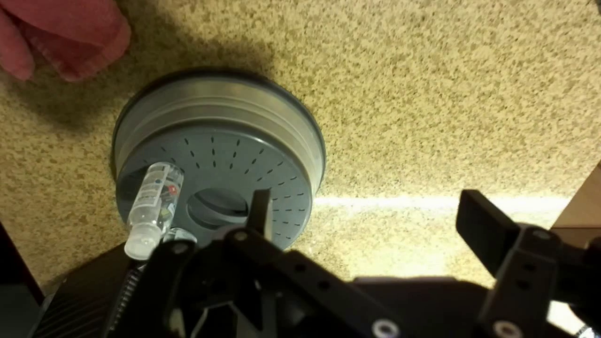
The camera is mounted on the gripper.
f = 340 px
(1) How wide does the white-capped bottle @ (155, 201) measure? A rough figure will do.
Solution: roughly 0.03 m
